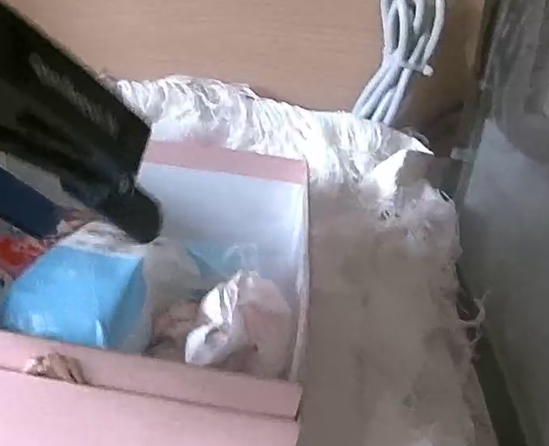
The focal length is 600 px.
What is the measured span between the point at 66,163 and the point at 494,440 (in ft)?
0.69

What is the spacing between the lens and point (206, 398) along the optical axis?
8.07 inches

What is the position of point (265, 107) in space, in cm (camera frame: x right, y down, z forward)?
(-0.4, -8.4, 44.2)

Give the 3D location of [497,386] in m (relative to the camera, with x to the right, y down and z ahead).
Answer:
(0.110, 0.074, 0.275)

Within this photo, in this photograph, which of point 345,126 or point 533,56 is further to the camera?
point 345,126

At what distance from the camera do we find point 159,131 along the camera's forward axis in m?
0.44

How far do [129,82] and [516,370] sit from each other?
1.108 feet

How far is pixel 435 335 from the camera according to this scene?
0.31 m

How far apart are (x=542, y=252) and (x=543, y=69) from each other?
0.436 feet

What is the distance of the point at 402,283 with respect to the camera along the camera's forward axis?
331mm

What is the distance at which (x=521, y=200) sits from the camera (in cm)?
30.4

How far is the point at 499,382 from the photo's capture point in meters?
0.28

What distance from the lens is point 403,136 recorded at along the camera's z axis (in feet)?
1.41

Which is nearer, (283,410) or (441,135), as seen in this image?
(283,410)

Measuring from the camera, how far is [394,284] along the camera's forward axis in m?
0.33

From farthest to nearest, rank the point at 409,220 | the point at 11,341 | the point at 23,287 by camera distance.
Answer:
the point at 409,220 → the point at 23,287 → the point at 11,341

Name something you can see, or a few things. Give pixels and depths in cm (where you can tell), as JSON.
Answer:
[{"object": "coiled white cable", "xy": [408, 37]}, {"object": "pink box", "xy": [60, 393], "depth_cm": 20.5}, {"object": "blue cotton pack", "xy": [81, 295], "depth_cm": 25.3}]

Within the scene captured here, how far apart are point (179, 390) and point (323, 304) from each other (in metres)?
0.16
